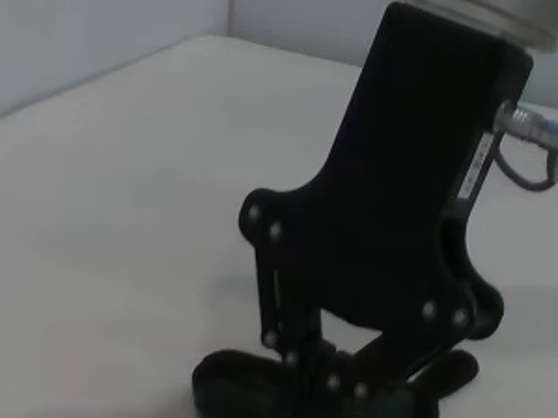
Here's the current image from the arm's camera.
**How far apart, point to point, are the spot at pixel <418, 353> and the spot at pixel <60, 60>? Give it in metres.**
0.490 metres

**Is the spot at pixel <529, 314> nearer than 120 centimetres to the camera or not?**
yes

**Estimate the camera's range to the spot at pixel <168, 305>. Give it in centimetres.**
52.1 centimetres

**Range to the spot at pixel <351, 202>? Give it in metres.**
0.338 metres

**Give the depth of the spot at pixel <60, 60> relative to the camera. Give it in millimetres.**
769 millimetres

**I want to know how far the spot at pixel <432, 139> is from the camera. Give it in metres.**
0.324 metres

